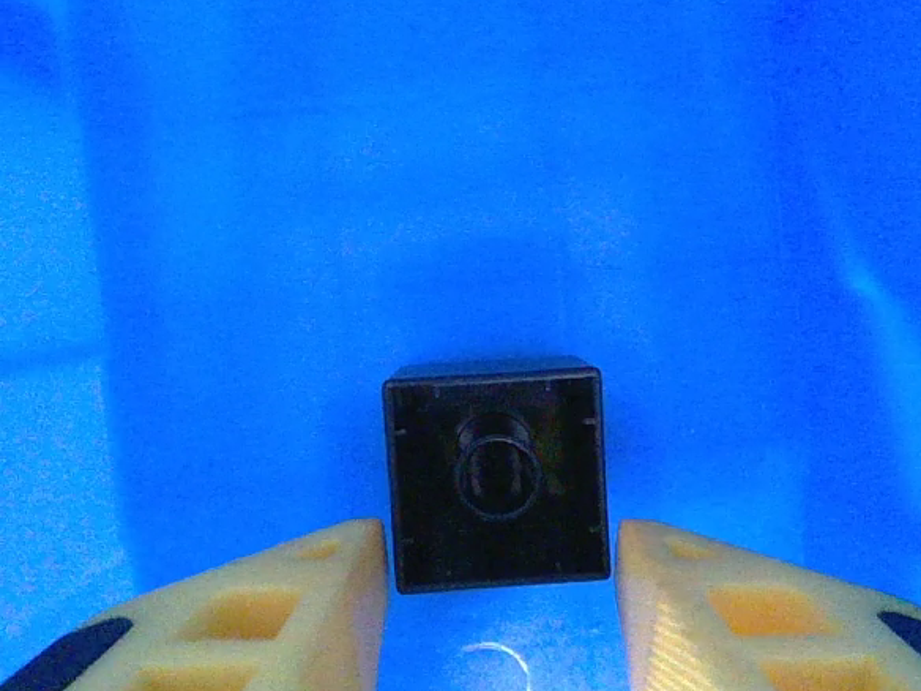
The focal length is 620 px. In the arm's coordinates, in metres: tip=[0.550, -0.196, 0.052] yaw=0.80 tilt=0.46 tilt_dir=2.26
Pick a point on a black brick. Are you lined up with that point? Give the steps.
Black brick: at (495, 475)
Going straight down, the gripper lands at: (500, 552)
Offset right in the picture ≈ -0.001 m
Offset up in the picture ≈ 0.012 m
Picture right, in the arm's axes = (cos(yaw), sin(yaw)) = (cos(0.80), sin(0.80)) = (0.697, 0.717)
Picture up, in the arm's axes = (-sin(yaw), cos(yaw)) = (-0.717, 0.697)
Move = offset right × picture right + offset up × picture up = -0.001 × (0.697, 0.717) + 0.012 × (-0.717, 0.697) = (-0.009, 0.008) m
Target = tip + move = (0.550, -0.196) + (-0.009, 0.008) = (0.541, -0.188) m
Distance to move = √((-0.009)² + 0.008²) = 0.012 m
Lined up (within 0.02 m)? 0.012 < 0.02, so yes
